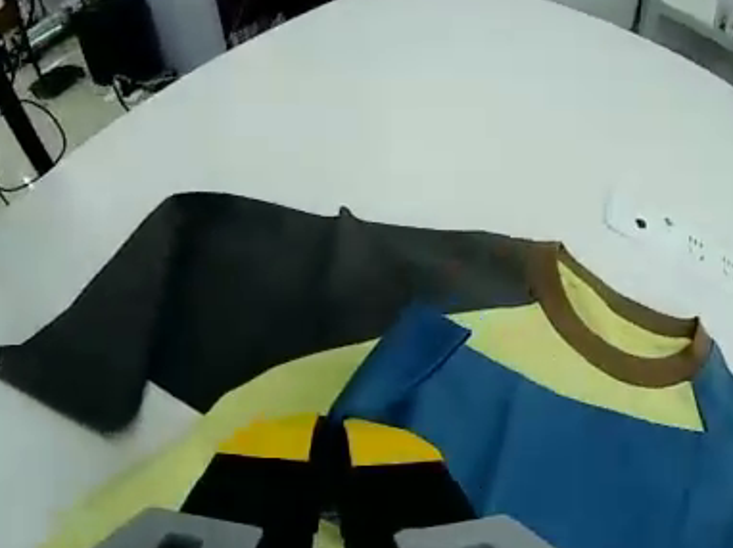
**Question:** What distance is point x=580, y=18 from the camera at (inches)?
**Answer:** I'd estimate 22.2 inches.

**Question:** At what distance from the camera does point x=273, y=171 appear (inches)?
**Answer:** I'd say 11.4 inches.

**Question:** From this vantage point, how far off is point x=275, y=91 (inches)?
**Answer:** 14.2 inches.

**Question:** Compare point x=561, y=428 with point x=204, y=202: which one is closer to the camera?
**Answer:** Should be point x=561, y=428.

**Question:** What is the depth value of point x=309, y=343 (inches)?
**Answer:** Approximately 8.1 inches.

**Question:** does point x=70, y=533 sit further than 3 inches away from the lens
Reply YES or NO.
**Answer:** YES.

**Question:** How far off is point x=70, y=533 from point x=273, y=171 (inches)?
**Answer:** 10.9 inches or so.

